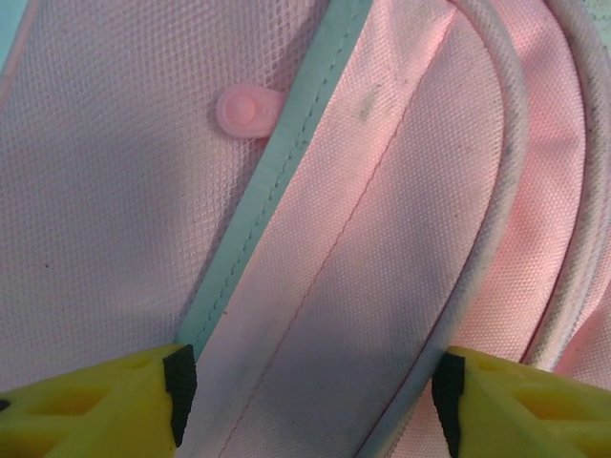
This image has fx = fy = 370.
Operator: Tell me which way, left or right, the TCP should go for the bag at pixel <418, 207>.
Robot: Right.
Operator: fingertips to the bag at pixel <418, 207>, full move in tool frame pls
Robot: 0.026 meters to the right, then 0.037 meters up, then 0.015 meters forward.
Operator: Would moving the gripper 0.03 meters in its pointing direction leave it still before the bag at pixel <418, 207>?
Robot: No.
